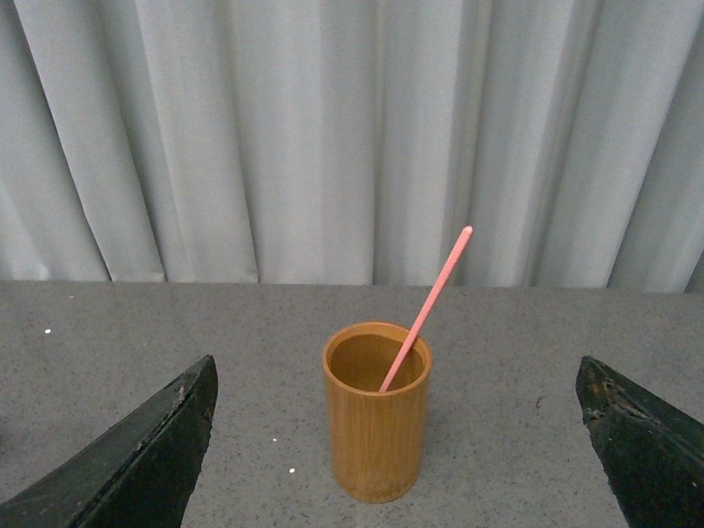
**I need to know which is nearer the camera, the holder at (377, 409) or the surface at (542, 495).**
The holder at (377, 409)

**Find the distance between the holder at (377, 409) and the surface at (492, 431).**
17.8 cm

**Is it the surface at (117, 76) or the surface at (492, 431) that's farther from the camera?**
The surface at (117, 76)

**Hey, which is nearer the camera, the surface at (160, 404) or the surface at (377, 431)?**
The surface at (160, 404)

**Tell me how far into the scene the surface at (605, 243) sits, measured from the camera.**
63.4 cm

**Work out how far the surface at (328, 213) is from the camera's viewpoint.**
59.1 cm

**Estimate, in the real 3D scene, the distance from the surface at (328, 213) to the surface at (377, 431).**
33.8 cm

